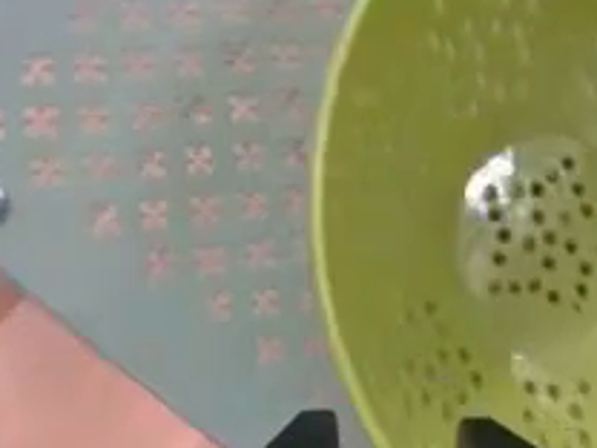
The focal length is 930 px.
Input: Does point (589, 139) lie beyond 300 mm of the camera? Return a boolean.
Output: false
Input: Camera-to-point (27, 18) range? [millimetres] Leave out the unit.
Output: 199
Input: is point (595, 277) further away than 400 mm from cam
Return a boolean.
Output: false
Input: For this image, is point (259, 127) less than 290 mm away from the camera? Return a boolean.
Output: true
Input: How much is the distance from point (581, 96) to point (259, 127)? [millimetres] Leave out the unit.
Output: 76
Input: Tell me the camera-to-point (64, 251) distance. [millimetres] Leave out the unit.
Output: 197
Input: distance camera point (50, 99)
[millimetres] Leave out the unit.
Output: 199
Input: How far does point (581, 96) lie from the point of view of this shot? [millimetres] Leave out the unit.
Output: 220
